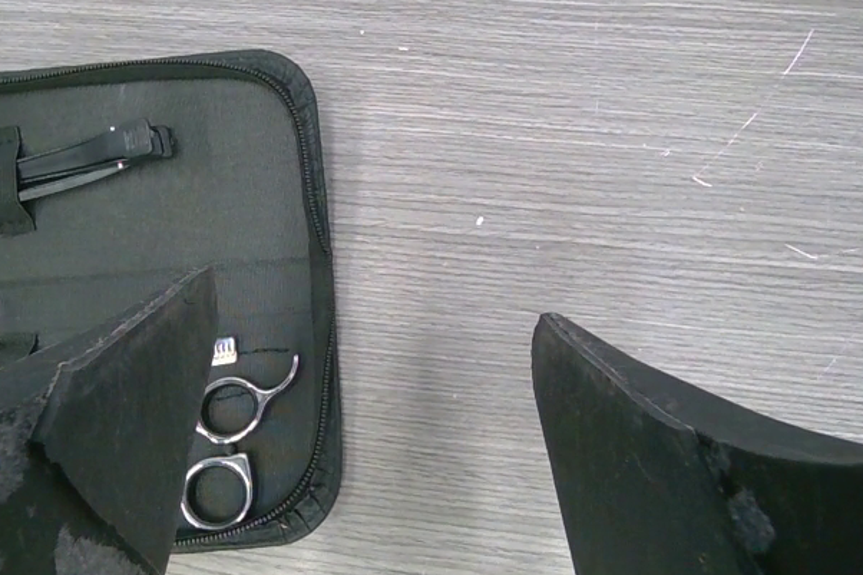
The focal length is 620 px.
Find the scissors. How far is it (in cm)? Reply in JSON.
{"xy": [232, 463], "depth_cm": 22.8}
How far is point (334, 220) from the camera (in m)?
0.27
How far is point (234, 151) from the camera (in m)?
0.26
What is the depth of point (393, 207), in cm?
26.7
